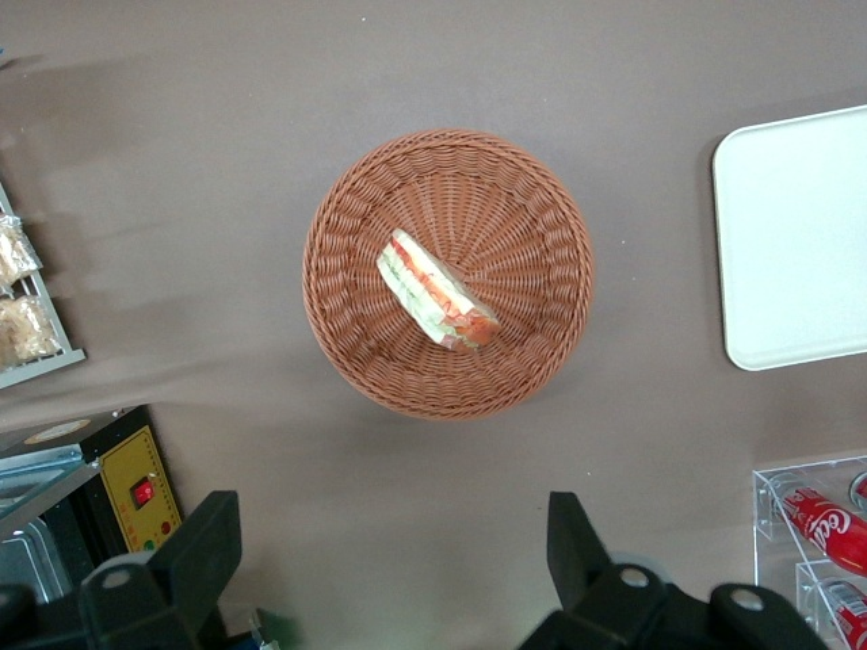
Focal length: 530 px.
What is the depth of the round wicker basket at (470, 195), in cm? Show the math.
Real size ≈ 29.0 cm
Edge pixels: (448, 130), (448, 419)
Size in the image = 419 - 130 = 289 px
Distance from the camera = focal length * real size / size in the image = 530 * 29.0 / 289 = 53.2 cm
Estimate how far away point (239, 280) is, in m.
0.586
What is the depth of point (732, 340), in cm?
59.1
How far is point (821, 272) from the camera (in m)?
0.576
